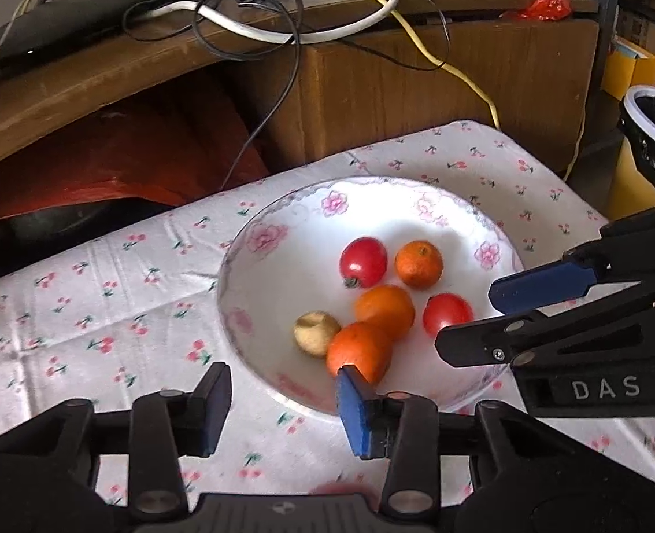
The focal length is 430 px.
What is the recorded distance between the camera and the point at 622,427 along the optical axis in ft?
0.648

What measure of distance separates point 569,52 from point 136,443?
0.582m

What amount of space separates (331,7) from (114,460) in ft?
1.098

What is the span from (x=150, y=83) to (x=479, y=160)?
278 millimetres

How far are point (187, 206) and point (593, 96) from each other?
60.9 cm

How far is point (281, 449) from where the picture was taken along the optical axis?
208mm

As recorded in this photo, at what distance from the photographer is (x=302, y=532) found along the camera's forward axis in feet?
0.168

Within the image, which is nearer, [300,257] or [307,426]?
[307,426]

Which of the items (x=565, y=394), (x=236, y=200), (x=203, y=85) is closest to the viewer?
(x=565, y=394)

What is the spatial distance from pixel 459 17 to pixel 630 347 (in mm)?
379

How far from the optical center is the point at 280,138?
442 mm

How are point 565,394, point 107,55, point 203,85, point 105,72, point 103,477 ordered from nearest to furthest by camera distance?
point 565,394
point 103,477
point 105,72
point 107,55
point 203,85

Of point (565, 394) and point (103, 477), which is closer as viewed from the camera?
point (565, 394)

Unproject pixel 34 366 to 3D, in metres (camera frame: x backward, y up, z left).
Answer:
(-0.231, -0.067, 0.191)

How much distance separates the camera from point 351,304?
262 millimetres

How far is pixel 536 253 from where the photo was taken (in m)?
0.292

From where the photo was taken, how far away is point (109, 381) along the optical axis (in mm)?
230

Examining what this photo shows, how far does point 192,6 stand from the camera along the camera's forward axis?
260 millimetres

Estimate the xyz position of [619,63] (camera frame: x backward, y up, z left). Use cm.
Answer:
(-71.9, 44.7, -66.7)

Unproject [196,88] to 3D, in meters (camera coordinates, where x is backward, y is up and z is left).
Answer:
(-0.460, 0.211, 0.150)

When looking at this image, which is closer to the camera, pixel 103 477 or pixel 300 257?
pixel 103 477

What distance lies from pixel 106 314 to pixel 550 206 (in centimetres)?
35.1

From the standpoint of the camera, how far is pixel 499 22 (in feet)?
1.197
